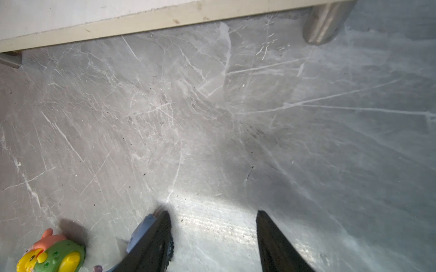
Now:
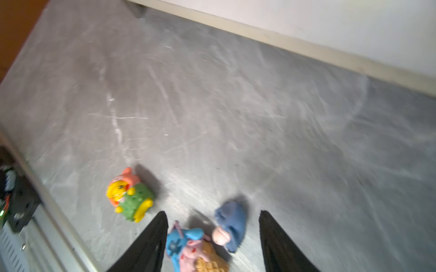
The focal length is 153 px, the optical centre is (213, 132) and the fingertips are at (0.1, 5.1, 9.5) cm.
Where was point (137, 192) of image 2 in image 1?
[50, 255]
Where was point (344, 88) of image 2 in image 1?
[209, 45]
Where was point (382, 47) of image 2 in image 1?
out of view
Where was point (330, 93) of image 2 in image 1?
[200, 58]
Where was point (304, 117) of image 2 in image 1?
[186, 94]
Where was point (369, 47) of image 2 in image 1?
out of view
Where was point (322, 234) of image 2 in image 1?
[238, 206]
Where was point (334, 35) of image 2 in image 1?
out of view
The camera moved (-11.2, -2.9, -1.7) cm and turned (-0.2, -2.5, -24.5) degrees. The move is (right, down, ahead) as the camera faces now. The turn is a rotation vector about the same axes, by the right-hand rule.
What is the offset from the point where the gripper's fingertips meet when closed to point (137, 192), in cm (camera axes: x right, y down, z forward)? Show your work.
Match in image 1: (50, 255)
Lens distortion: small
Without the rotation = (50, 255) rotated by (0.2, 2.5, 24.5) degrees = (30, 175)
Disparity in x = 30 - 137 = -107 px
Pixels from centre = 30 - 213 = -183 px
Depth = (focal length × move right - pixels from centre × move ahead) / disparity = (153 × (-11.2) - (-183) × (-1.7)) / (-107) = (-1713.6 - 311.1) / (-107) = -2024.7 / (-107) = 18.9 cm
Right of the camera ≈ -9.4 cm
Down from the camera ≈ 6.9 cm
Offset = (right, down, depth) - fingertips = (-9.4, 6.9, 18.9) - (0.1, 5.1, 9.5) = (-9.5, 1.8, 9.4) cm
Is that point where the fingertips would close? no
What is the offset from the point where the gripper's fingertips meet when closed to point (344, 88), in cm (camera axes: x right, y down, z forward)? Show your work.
Match in image 1: (209, 45)
Lens distortion: small
Without the rotation = (209, 45) rotated by (0.2, 2.5, 24.5) degrees = (252, 51)
Disparity in x = 252 - 344 = -92 px
Pixels from centre = 252 - 213 = 39 px
Depth = (focal length × move right - pixels from centre × move ahead) / disparity = (153 × (-11.2) - 39 × (-1.7)) / (-92) = (-1713.6 - (-66.3)) / (-92) = -1647.3 / (-92) = 17.9 cm
Right of the camera ≈ 15.4 cm
Down from the camera ≈ -4.8 cm
Offset = (right, down, depth) - fingertips = (15.4, -4.8, 17.9) - (0.1, 5.1, 9.5) = (15.3, -9.9, 8.4) cm
Is that point where the fingertips would close? no
